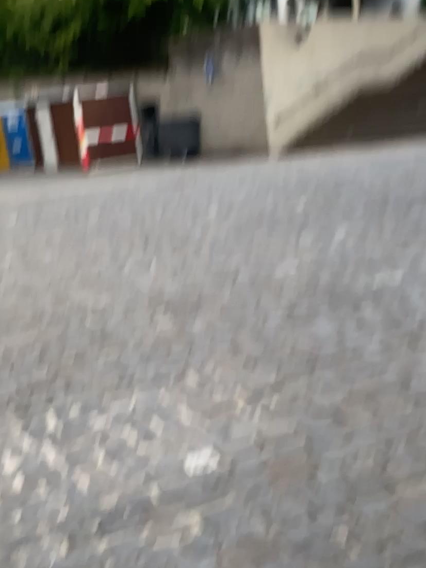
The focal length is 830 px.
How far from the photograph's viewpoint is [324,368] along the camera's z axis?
4081 millimetres

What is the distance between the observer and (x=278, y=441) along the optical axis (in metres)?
3.20

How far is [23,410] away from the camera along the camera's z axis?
4.06m

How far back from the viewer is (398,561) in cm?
234

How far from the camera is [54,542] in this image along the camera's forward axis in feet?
8.91

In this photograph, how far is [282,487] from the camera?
112 inches

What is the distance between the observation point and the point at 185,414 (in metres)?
3.64

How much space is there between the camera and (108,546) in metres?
2.64

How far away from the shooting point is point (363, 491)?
2731 mm
